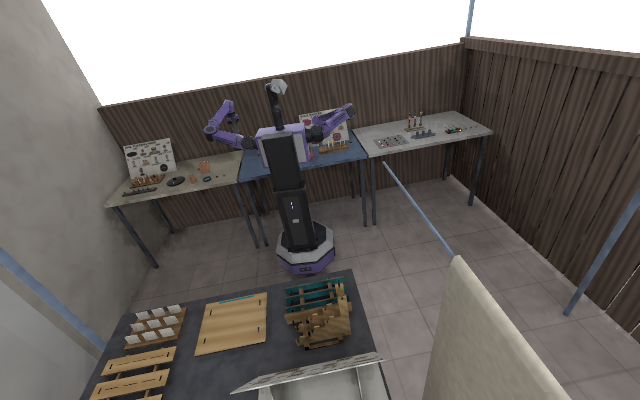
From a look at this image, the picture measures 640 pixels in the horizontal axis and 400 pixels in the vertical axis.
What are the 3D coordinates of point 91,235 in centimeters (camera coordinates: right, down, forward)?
(-171.0, 26.6, 207.5)

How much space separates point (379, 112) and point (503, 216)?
4.898 feet

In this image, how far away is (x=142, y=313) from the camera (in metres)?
1.227

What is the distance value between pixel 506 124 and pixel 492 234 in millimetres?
938

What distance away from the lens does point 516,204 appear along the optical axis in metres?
2.317

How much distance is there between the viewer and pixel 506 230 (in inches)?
96.88

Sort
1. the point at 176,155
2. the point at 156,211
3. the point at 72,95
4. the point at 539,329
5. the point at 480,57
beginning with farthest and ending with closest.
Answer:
1. the point at 156,211
2. the point at 176,155
3. the point at 480,57
4. the point at 72,95
5. the point at 539,329

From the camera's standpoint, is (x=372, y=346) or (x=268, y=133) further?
(x=268, y=133)

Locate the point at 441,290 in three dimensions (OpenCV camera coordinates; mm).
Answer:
(905, 674, 2064)

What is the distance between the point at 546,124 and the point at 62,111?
3440mm

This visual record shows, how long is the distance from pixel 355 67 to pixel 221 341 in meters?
2.341

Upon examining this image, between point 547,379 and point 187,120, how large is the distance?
9.247 feet

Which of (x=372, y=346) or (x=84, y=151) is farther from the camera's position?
(x=84, y=151)

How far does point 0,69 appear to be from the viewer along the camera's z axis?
1647 millimetres

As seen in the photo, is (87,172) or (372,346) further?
(87,172)

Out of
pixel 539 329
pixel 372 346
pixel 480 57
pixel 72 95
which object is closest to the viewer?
pixel 372 346

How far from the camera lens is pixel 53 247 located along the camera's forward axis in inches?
69.33

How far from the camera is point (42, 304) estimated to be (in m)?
1.626

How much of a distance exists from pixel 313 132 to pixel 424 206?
159.9 cm

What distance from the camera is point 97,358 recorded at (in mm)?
1923

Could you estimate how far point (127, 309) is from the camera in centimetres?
229.5

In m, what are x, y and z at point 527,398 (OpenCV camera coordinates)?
(0.318, 0.304, 0.425)

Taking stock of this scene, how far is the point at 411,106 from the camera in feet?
9.041
